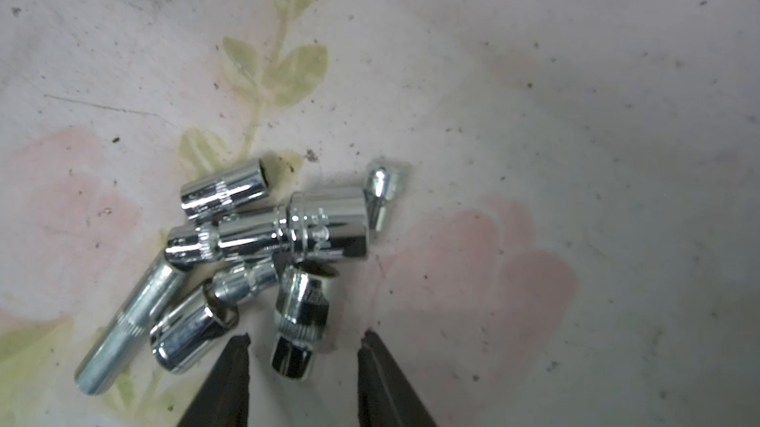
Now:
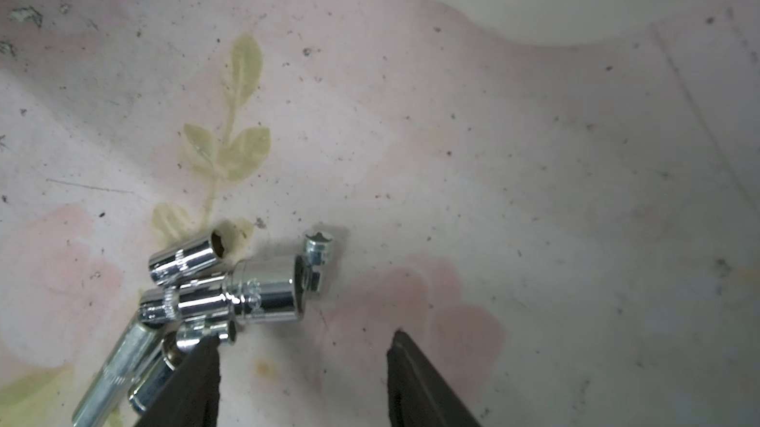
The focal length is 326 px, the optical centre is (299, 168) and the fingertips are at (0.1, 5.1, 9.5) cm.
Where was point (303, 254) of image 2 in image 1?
[368, 189]
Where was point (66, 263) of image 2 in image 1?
[68, 197]
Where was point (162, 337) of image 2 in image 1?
[195, 283]
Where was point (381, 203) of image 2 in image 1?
[451, 137]
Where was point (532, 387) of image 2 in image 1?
[603, 338]
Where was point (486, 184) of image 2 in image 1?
[567, 120]
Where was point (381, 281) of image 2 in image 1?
[447, 223]
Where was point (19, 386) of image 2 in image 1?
[1, 343]
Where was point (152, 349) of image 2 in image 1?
[181, 296]
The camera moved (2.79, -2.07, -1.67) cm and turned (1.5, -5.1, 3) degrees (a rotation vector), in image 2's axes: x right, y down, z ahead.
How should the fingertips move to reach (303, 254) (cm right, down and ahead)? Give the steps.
Match in image 1: (368, 189)
Lens distortion: small
Without the rotation = (368, 189) rotated by (-1.5, 5.1, -3) degrees = (400, 194)
Shift in x = 400 − 303 = 97 px
Pixels from centre = 400 − 299 = 101 px
Depth = (focal length × move right − pixels from centre × move ahead) / shift = (326 × 2.79 − 101 × (-1.67)) / 97 = (909.54 − (-168.67)) / 97 = 1078.21 / 97 = 11.1 cm
Right of the camera ≈ 0.1 cm
Down from the camera ≈ 2.7 cm
From the fingertips = (right, down, depth) − fingertips = (0.1, 2.7, 11.1) − (0.1, 5.1, 9.5) = (0.0, -2.4, 1.6) cm
Between the fingers? no
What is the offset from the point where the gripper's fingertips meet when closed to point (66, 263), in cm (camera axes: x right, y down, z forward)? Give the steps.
Match in image 1: (68, 197)
Lens distortion: small, but non-square pixels can throw off triangulation
Depth ≈ 13.5 cm
Right of the camera ≈ -9.7 cm
Down from the camera ≈ 3.7 cm
From the fingertips = (right, down, depth) − fingertips = (-9.7, 3.7, 13.5) − (0.1, 5.1, 9.5) = (-9.8, -1.4, 4.0) cm
Between the fingers? no
